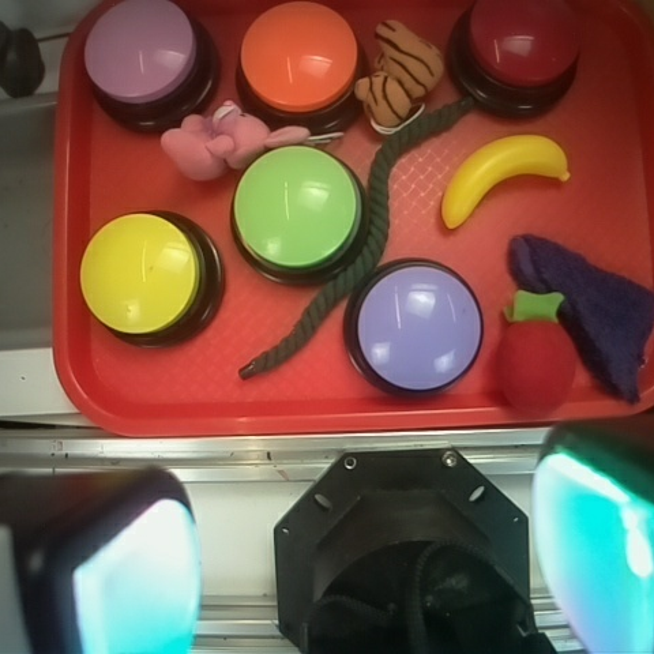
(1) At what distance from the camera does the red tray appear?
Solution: 11.4 inches
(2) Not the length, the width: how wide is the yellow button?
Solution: 2.8 inches
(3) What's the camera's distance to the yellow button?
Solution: 10.0 inches
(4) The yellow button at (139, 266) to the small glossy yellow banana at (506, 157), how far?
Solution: 8.9 inches
